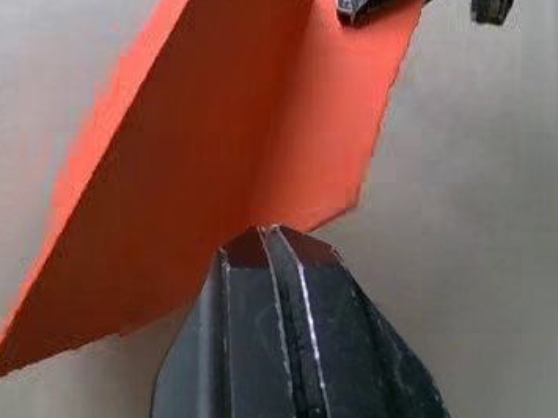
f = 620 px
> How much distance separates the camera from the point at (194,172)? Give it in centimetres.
13.3 cm.
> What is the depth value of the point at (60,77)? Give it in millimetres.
213 mm.
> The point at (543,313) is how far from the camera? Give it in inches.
8.4 in.
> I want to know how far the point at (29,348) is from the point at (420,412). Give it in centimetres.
6.6 cm.
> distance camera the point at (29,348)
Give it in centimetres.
9.9 cm.
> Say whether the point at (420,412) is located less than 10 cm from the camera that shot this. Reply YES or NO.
YES.
